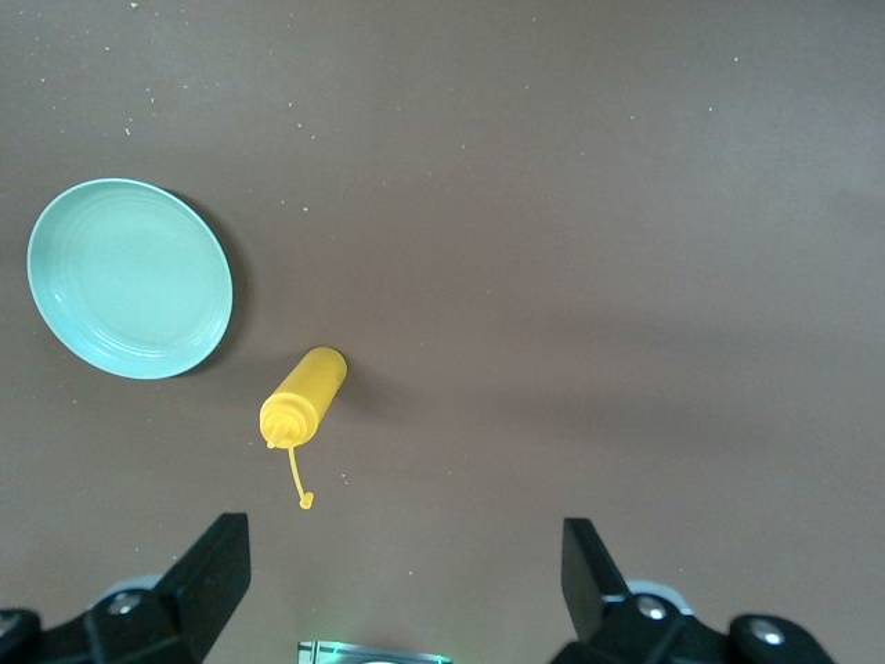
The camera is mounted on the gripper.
For the mint-green plate near x=127, y=270, is its width over 10 cm? Return a boolean.
Answer:
true
Looking at this photo, what's the depth of the mint-green plate near x=127, y=270? Report lengths in centimetres. No need to be exact.
Answer:
approx. 54 cm
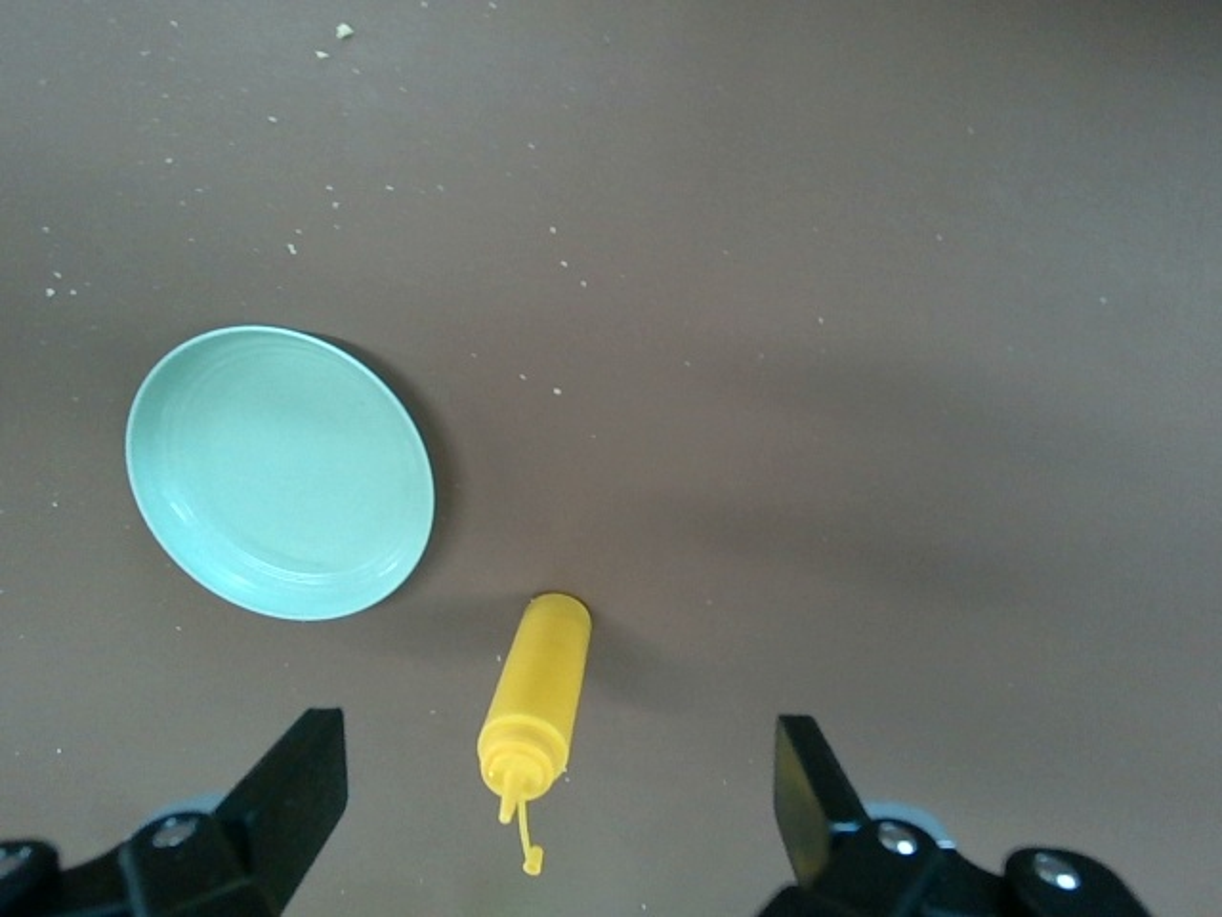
Looking at this photo, what's the depth of the yellow squeeze bottle near x=527, y=726? Report lengths in centimetres. No need to be exact.
Answer:
approx. 38 cm
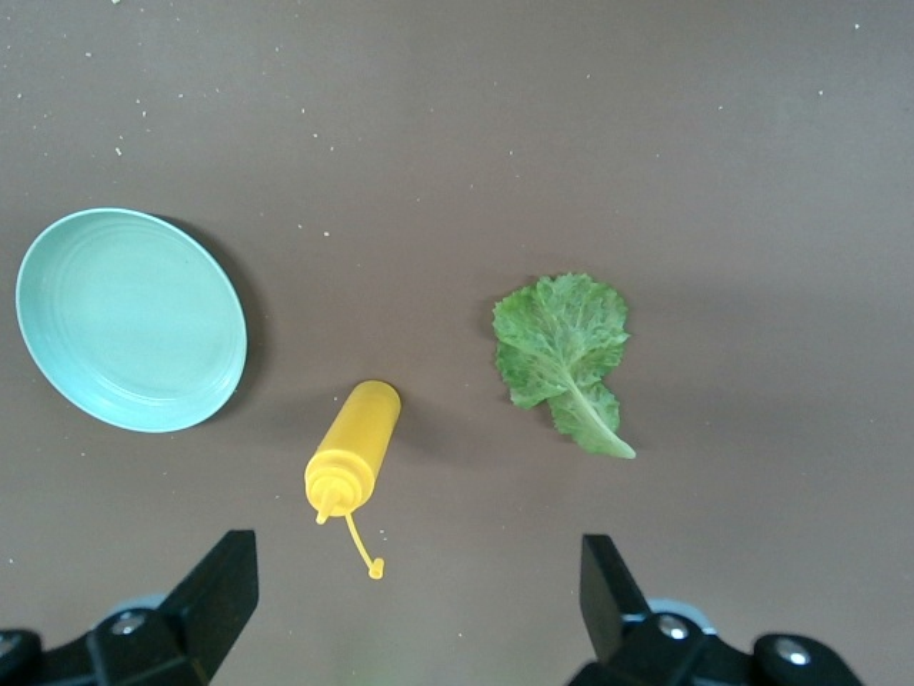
Looking at this photo, what's the depth of the yellow squeeze bottle near x=340, y=472? Report lengths in centimetres. No need to be exact.
Answer:
approx. 36 cm
